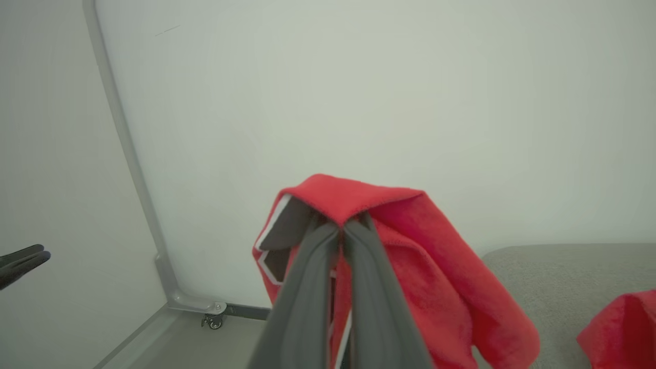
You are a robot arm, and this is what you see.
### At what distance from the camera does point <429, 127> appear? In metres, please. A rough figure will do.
~0.49 metres

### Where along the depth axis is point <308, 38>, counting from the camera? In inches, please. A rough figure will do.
~20 inches

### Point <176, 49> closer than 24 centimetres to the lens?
no

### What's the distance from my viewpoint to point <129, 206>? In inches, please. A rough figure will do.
~27 inches

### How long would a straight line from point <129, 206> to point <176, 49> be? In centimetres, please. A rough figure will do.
~44 centimetres

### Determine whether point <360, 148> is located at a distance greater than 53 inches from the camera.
no

